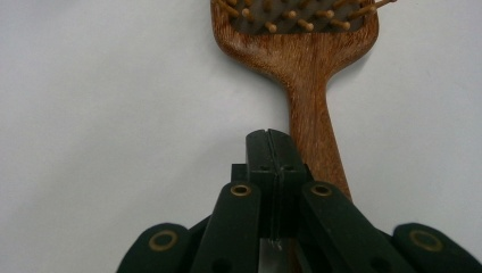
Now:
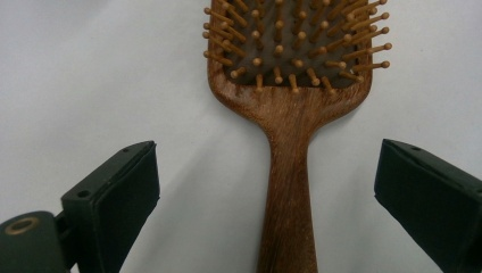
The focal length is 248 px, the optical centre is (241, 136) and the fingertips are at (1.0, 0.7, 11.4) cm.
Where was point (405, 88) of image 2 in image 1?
[409, 37]
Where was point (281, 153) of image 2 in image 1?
[300, 97]
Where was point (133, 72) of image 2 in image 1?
[131, 41]
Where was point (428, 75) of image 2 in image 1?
[428, 24]
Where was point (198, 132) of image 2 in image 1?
[206, 94]
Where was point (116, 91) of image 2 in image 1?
[114, 61]
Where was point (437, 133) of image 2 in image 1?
[447, 76]
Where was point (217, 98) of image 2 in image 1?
[225, 51]
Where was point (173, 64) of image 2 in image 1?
[173, 31]
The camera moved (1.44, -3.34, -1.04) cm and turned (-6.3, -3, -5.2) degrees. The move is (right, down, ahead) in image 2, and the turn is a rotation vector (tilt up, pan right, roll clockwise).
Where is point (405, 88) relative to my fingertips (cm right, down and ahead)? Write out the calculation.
Match in image 1: (409, 37)
Lens distortion: small
Without the rotation = (409, 37) rotated by (6.3, 3, 5.2) degrees = (448, 17)
Parallax in y = 17 − 88 = -71 px
Pixels from centre = 17 − 136 = -119 px
Depth = (focal length × move down − pixels from centre × move ahead) / parallax = (248 × (-3.34) − (-119) × (-1.04)) / (-71) = (-828.32 − 123.76) / (-71) = -952.08 / (-71) = 13.4 cm
Right of the camera ≈ 9.0 cm
Down from the camera ≈ -2.7 cm
From the fingertips = (right, down, depth) − fingertips = (9.0, -2.7, 13.4) − (1.0, 0.7, 11.4) = (8.0, -3.4, 2.0) cm
Would closing now pinch that exact spot? no
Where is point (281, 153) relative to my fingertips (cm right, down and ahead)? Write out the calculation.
Match in image 1: (300, 97)
Lens distortion: small
Without the rotation = (300, 97) rotated by (6.3, 3, 5.2) degrees = (320, 74)
Parallax in y = 74 − 153 = -79 px
Pixels from centre = 74 − 136 = -62 px
Depth = (focal length × move down − pixels from centre × move ahead) / parallax = (248 × (-3.34) − (-62) × (-1.04)) / (-79) = (-828.32 − 64.48) / (-79) = -892.8 / (-79) = 11.3 cm
Right of the camera = (x − centre x) × depth / focal length = (281 − 241) × 11.3 / 248 = 1.8 cm
Down from the camera = (y − centre y) × depth / focal length = (153 − 136) × 11.3 / 248 = 0.8 cm
From the fingertips = (right, down, depth) − fingertips = (1.8, 0.8, 11.3) − (1.0, 0.7, 11.4) = (0.8, 0.1, -0.1) cm
Would closing now pinch that exact spot? yes
